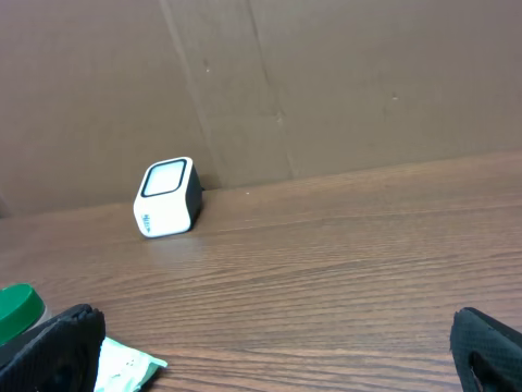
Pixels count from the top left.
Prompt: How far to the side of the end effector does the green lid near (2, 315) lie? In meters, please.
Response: 0.258 m left

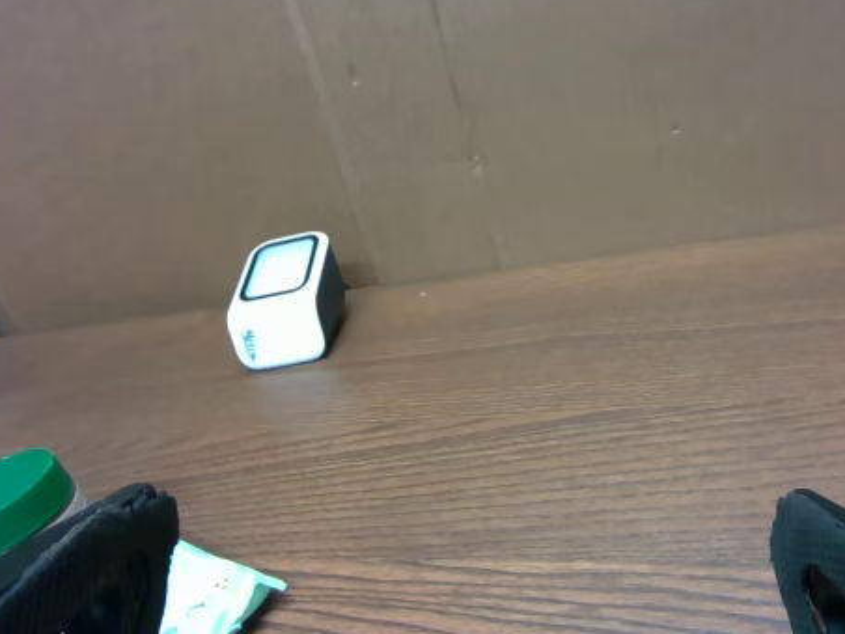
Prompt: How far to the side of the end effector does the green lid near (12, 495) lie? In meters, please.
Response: 0.255 m left

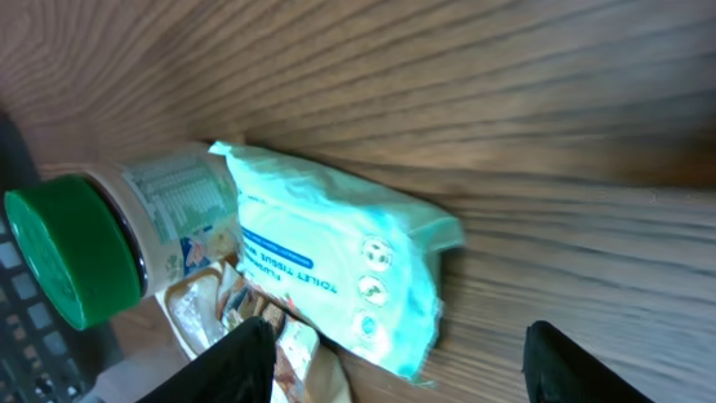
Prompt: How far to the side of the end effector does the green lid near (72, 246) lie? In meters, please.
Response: 0.128 m left

